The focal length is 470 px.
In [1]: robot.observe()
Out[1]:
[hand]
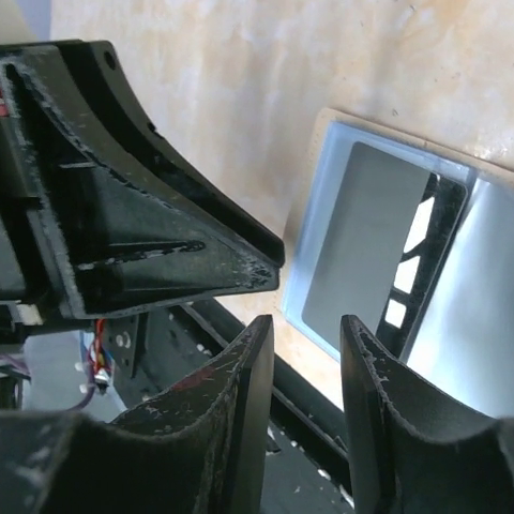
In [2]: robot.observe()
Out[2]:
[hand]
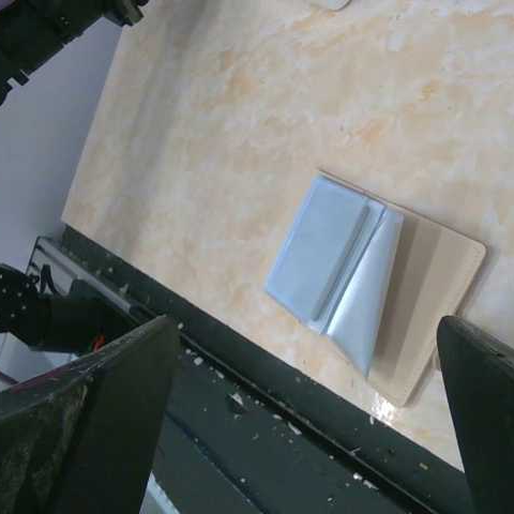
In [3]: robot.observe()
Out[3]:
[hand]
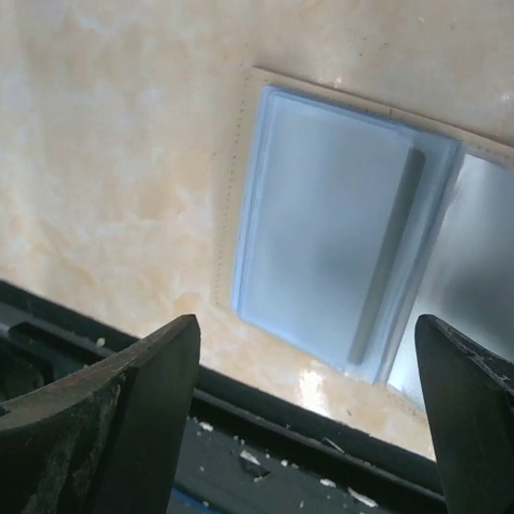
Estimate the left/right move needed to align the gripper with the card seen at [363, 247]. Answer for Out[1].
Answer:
Laterally, the card seen at [363, 247] lies away from the gripper tips by 0.9 inches right.
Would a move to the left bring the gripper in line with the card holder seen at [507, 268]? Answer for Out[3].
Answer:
no
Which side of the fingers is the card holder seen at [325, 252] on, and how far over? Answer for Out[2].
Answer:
Relative to the jaws, the side-to-side position of the card holder seen at [325, 252] is 0.3 inches right.
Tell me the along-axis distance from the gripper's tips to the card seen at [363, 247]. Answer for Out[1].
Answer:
The forward distance from the fingertips along the gripper's axis to the card seen at [363, 247] is 2.1 inches.
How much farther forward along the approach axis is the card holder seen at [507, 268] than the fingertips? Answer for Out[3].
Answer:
The approach depth from the fingertips to the card holder seen at [507, 268] is about 0.5 inches.
